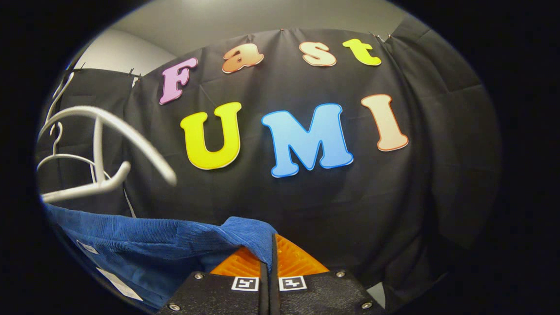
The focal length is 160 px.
(1) Depth to the garment near (161, 238), please. No need to be exact.
Solution: 92 millimeters
(2) Tell me the distance from the camera to the point at (365, 185). No need to be exact.
Solution: 546 millimeters
(3) From the point at (304, 176), how far is the garment near (161, 238)? No need to be exact.
Solution: 521 millimeters
(4) hey which is further back, the point at (168, 120) or the point at (356, 184)
Solution: the point at (168, 120)
(5) depth of the point at (304, 176)
No need to be exact.
Solution: 573 millimeters
